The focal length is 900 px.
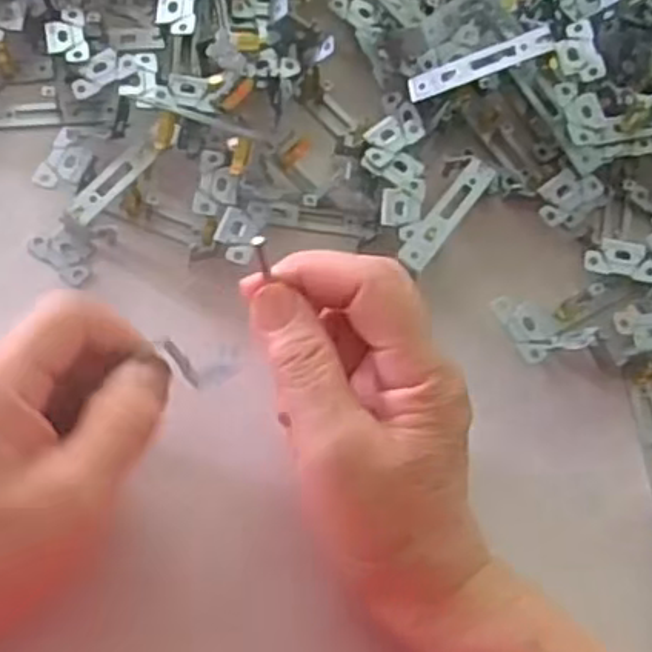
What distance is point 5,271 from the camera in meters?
0.411

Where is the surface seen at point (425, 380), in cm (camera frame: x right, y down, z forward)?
(3.5, 1.9, 32.0)

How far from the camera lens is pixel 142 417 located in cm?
32.2

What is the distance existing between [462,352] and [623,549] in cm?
10.9

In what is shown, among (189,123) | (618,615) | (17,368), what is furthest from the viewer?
(189,123)

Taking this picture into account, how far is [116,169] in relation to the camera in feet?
1.341

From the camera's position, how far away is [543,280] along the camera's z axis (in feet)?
1.447

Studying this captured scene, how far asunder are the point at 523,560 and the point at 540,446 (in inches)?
2.09

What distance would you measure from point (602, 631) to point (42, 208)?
311mm

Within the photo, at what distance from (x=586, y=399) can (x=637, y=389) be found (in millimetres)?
25

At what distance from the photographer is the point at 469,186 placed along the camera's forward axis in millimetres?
429

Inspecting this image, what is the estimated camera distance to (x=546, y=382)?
1.383 ft

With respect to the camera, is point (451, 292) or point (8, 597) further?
point (451, 292)

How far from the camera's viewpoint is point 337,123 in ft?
1.517

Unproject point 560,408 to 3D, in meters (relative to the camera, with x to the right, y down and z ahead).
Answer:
(0.107, 0.038, 0.417)

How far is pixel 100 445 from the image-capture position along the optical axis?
1.012 feet

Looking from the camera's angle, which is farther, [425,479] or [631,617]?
[631,617]

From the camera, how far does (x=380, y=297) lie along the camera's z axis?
1.054ft

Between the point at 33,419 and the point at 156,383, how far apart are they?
5.0cm

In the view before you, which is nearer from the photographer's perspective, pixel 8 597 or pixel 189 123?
pixel 8 597

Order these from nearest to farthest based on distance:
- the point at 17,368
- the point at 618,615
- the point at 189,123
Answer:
the point at 17,368, the point at 618,615, the point at 189,123

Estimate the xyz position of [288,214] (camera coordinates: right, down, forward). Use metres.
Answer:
(-0.019, -0.055, 0.438)

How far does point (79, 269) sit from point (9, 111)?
0.097 m
